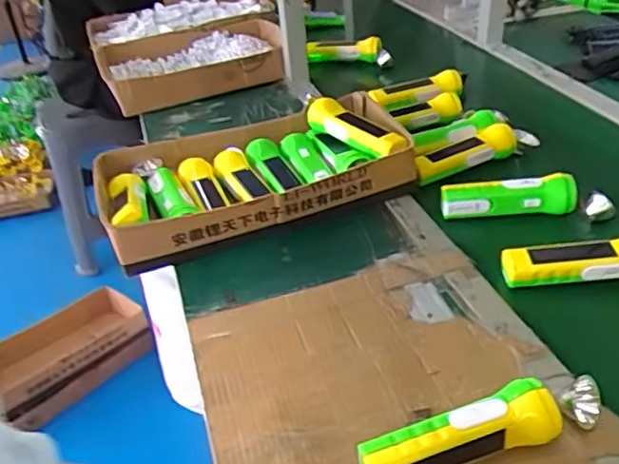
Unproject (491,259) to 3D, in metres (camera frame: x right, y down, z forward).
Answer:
(0.240, 0.036, 0.792)

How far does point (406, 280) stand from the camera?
2.267 ft

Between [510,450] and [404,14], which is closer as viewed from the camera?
[510,450]

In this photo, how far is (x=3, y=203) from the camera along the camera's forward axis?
2.158 metres

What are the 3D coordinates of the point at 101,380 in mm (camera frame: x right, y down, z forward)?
(-514, 367, 1482)

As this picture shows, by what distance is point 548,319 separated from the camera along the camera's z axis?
0.683 metres

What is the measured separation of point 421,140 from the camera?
91.2 centimetres

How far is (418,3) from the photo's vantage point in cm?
167.5

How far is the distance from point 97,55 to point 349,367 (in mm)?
969

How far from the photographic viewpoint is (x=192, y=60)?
125.5 cm

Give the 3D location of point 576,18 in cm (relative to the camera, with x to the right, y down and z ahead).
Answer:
(61.0, -48.7, 136.9)

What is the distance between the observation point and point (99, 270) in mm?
1836

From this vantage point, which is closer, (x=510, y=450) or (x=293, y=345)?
(x=510, y=450)

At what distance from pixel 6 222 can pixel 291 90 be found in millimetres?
1437

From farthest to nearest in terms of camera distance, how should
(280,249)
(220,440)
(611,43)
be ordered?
(611,43)
(280,249)
(220,440)

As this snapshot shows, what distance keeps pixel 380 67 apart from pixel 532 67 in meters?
0.297

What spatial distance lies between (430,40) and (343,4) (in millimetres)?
601

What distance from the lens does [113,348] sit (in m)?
1.487

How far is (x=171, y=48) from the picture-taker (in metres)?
1.276

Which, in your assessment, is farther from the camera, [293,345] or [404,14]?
[404,14]

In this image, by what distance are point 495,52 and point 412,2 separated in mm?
529

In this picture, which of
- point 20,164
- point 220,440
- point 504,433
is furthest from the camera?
point 20,164

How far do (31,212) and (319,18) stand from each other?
128.8 centimetres
